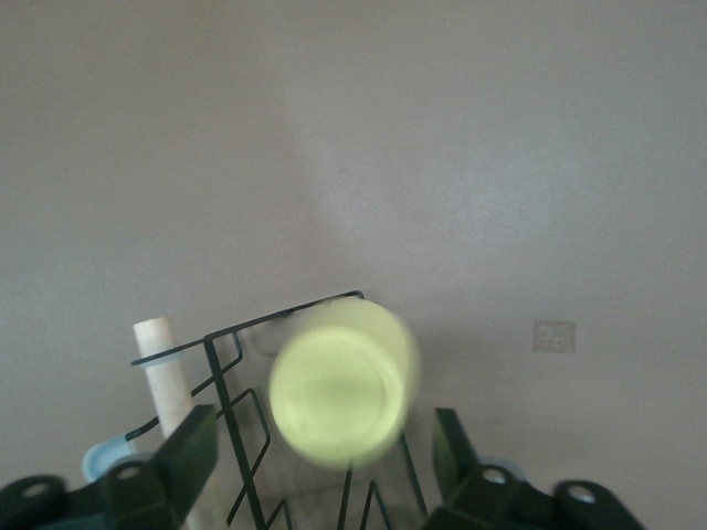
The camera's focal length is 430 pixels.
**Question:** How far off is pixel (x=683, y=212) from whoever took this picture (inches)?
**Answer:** 12 in

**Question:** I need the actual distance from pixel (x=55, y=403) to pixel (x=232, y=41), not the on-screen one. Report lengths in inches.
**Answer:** 14 in

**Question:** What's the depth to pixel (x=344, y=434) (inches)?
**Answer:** 7 in

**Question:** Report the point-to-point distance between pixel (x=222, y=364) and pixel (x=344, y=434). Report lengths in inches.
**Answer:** 8 in

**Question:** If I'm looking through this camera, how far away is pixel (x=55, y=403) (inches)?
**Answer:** 15 in

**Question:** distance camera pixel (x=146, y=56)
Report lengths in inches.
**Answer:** 14 in

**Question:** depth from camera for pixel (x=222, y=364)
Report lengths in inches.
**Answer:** 14 in

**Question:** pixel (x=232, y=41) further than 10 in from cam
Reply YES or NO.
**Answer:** YES

